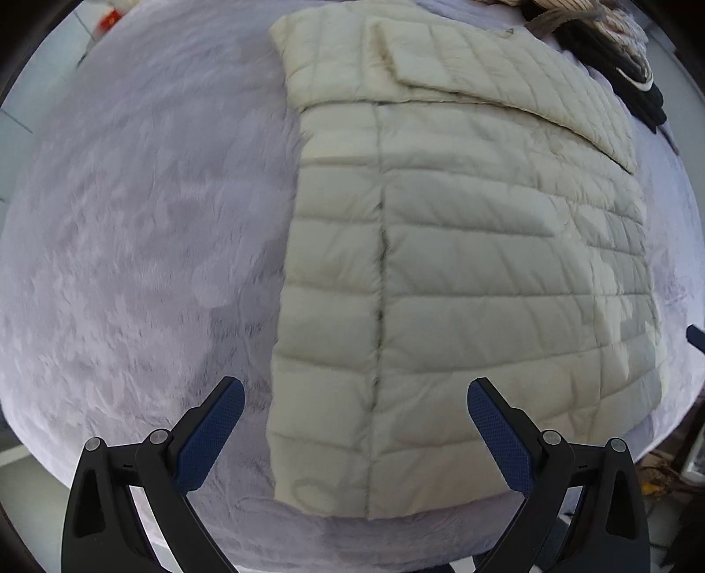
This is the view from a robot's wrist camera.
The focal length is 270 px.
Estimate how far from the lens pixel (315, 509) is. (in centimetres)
Approx. 12.8 cm.
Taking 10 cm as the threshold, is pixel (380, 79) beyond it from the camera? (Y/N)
Y.
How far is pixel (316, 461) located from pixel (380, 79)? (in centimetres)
Approx. 28.8 cm.
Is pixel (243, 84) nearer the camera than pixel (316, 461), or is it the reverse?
Pixel (316, 461).
